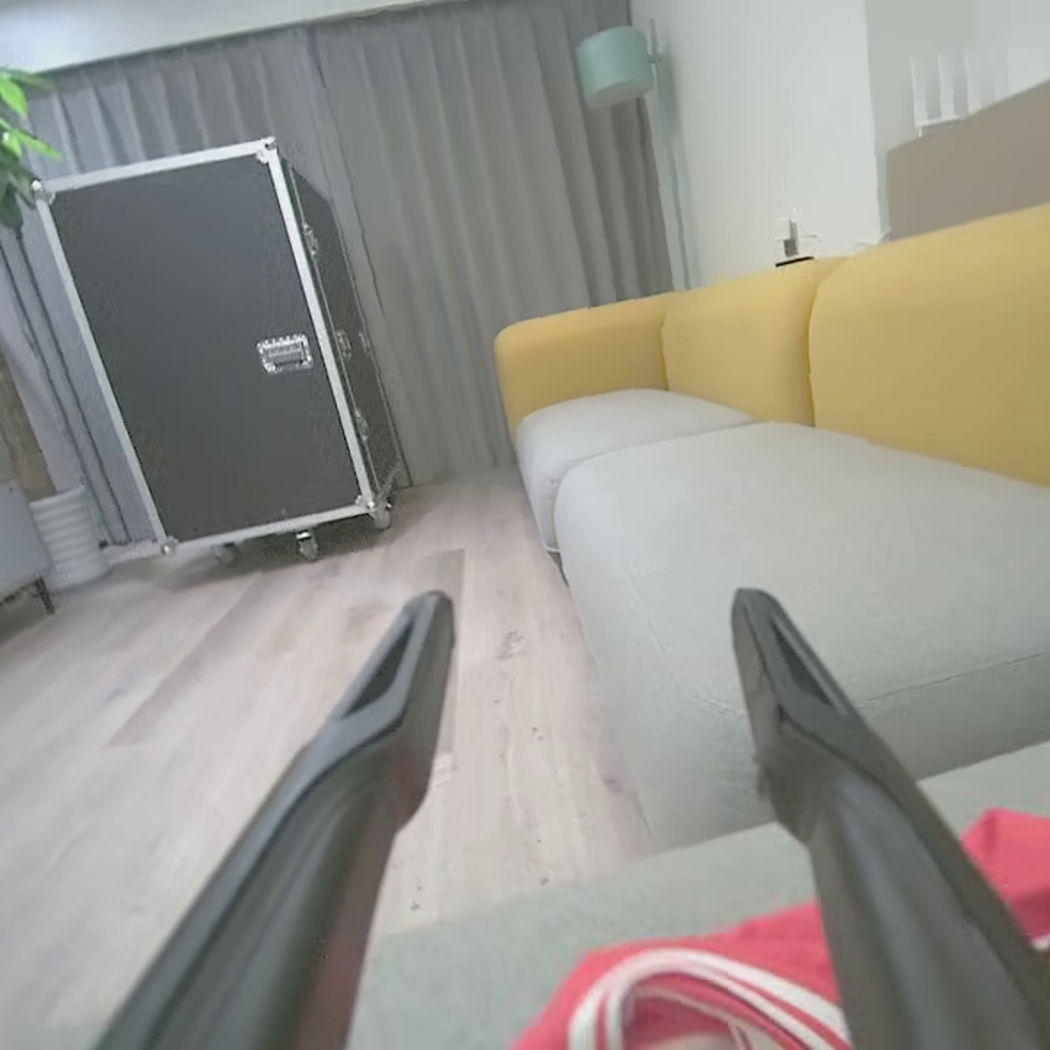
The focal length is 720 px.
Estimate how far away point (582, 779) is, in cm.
104.4
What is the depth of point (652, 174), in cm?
335.5
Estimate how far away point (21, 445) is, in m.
2.585
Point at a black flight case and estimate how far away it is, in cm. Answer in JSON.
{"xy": [223, 352], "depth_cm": 221.7}
